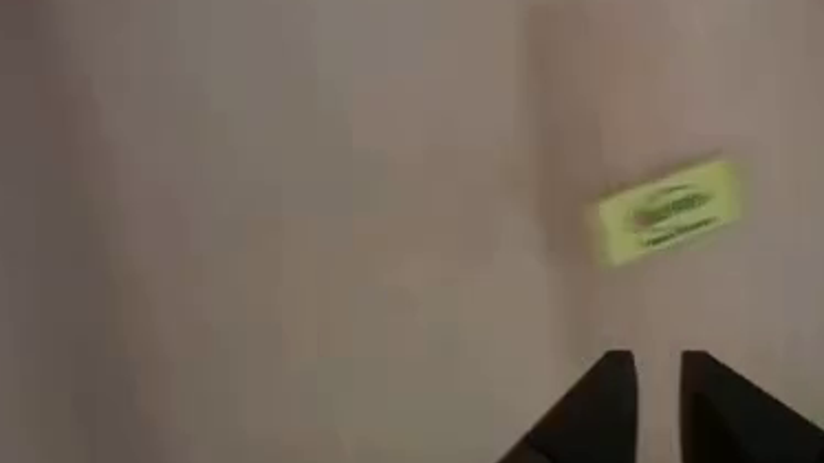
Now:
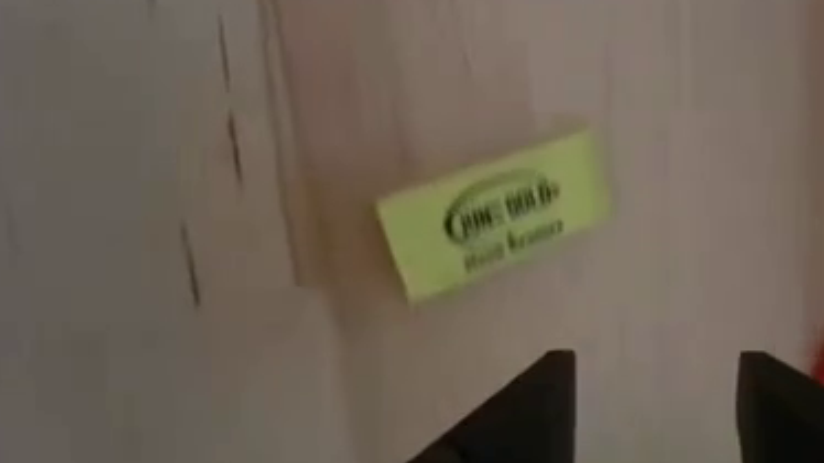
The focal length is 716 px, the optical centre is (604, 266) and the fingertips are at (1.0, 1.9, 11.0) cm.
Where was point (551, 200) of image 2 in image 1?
[707, 203]
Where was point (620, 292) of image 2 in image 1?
[755, 269]
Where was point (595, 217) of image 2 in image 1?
[738, 215]
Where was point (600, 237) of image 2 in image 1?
[744, 227]
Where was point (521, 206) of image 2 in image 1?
[685, 208]
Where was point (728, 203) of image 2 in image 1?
out of view
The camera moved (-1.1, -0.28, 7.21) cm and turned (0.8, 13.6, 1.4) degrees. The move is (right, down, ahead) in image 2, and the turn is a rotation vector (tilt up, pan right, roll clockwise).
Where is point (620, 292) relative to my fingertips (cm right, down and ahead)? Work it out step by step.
Match in image 1: (755, 269)
Lens distortion: small
Without the rotation = (755, 269) rotated by (-0.8, -13.6, -1.4) degrees = (583, 277)
Shift in x = 583 - 620 = -37 px
Pixels from centre = 583 - 604 = -21 px
Depth = (focal length · move right - pixels from centre · move ahead) / shift = (716 · (-1.1) - (-21) · 7.21) / (-37) = (-787.6 - (-151.41)) / (-37) = -636.19 / (-37) = 17.2 cm
Right of the camera = (x - centre x) · depth / focal length = (620 - 604) · 17.2 / 716 = 0.4 cm
Down from the camera = (y - centre y) · depth / focal length = (292 - 266) · 17.2 / 716 = 0.6 cm
Offset = (right, down, depth) - fingertips = (0.4, 0.6, 17.2) - (1.0, 1.9, 11.0) = (-0.6, -1.3, 6.2) cm
Between the fingers? no
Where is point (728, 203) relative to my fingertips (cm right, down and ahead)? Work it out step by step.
Match in image 1: out of view, so can't triangulate
Depth by eye ≈ 17.7 cm
Right of the camera = (x - centre x) · depth / focal length = (728 - 604) · 17.7 / 716 = 3.1 cm
Down from the camera = (y - centre y) · depth / focal length = (203 - 266) · 17.7 / 716 = -1.6 cm
Offset = (right, down, depth) - fingertips = (3.1, -1.6, 17.7) - (1.0, 1.9, 11.0) = (2.1, -3.5, 6.7) cm
Between the fingers? no
